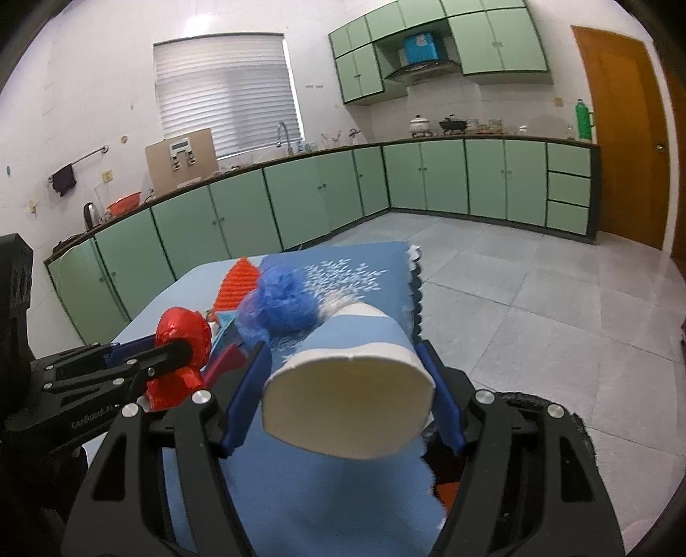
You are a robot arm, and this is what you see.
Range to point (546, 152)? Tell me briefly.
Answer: Maybe 4.3 ft.
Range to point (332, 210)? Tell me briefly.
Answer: Maybe 7.4 ft.
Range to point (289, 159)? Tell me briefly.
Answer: Maybe 6.1 ft.
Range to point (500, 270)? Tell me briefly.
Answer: Maybe 4.3 ft.
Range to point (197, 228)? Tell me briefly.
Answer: Maybe 5.1 ft.
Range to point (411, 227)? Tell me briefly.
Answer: Maybe 7.2 ft.
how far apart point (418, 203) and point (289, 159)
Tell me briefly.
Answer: Approximately 4.3 ft.
